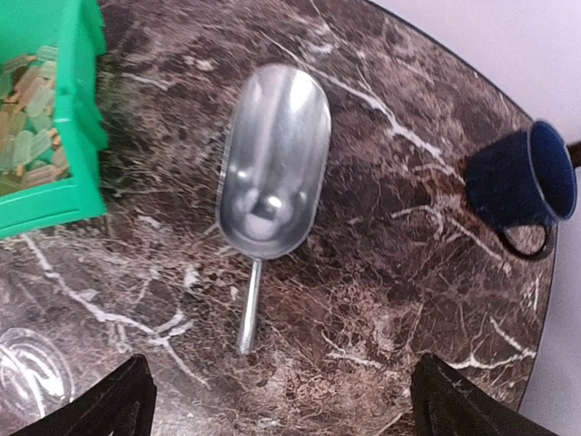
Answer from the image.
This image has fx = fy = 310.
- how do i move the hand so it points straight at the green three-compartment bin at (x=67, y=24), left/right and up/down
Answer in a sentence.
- The offset is 0.127 m to the left and 0.135 m up.
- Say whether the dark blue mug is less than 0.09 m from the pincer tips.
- No.
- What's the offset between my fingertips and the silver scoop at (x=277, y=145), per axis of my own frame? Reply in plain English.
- About 0.003 m to the left, 0.050 m up and 0.111 m forward.
